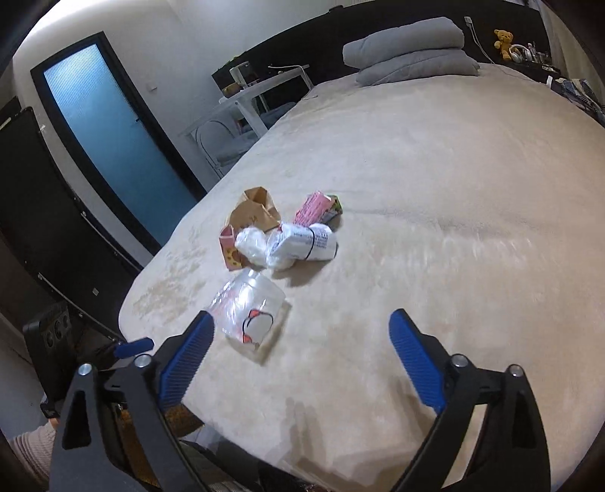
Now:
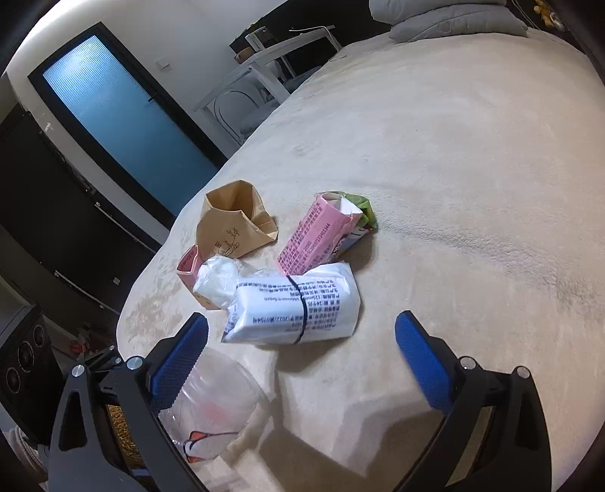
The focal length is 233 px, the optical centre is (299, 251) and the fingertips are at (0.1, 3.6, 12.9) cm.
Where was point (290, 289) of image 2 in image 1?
[305, 227]
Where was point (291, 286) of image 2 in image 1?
[305, 227]
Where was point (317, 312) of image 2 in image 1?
[318, 237]
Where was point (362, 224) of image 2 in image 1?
[334, 208]
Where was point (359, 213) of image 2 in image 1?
[333, 200]
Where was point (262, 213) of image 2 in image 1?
[272, 208]
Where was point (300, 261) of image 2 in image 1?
[305, 222]
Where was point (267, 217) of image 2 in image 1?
[275, 210]
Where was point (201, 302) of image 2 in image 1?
[229, 264]
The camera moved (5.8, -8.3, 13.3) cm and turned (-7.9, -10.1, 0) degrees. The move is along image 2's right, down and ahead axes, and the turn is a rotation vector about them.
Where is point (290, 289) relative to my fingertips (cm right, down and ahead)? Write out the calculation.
Match in image 1: (305, 227)
Lens distortion: small
With the camera's turn undone = (305, 227) rotated by (7.9, 10.1, 0) degrees = (347, 193)
Disparity in y = 193 - 289 = -96 px
Pixels from centre = 193 - 251 = -58 px
Depth = (focal length · move down - pixels from centre · move ahead) / disparity = (233 · (-8.3) - (-58) · 13.3) / (-96) = (-1933.9 - (-771.4)) / (-96) = -1162.5 / (-96) = 12.1 cm
Right of the camera = (x - centre x) · depth / focal length = (290 - 299) · 12.1 / 233 = -0.5 cm
Down from the camera = (y - centre y) · depth / focal length = (289 - 251) · 12.1 / 233 = 2.0 cm
From the fingertips = (right, down, depth) - fingertips = (-0.5, 2.0, 12.1) - (0.1, 3.6, 12.9) = (-0.6, -1.6, -0.8) cm
Between the fingers? maybe
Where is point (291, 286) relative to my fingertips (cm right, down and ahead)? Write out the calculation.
Match in image 1: (305, 227)
Lens distortion: small
With the camera's turn undone = (305, 227) rotated by (7.9, 10.1, 0) degrees = (347, 193)
Disparity in y = 193 - 286 = -93 px
Pixels from centre = 193 - 251 = -58 px
Depth = (focal length · move down - pixels from centre · move ahead) / disparity = (233 · (-8.3) - (-58) · 13.3) / (-93) = (-1933.9 - (-771.4)) / (-93) = -1162.5 / (-93) = 12.5 cm
Right of the camera = (x - centre x) · depth / focal length = (291 - 299) · 12.5 / 233 = -0.4 cm
Down from the camera = (y - centre y) · depth / focal length = (286 - 251) · 12.5 / 233 = 1.9 cm
From the fingertips = (right, down, depth) - fingertips = (-0.4, 1.9, 12.5) - (0.1, 3.6, 12.9) = (-0.5, -1.7, -0.4) cm
Between the fingers? maybe
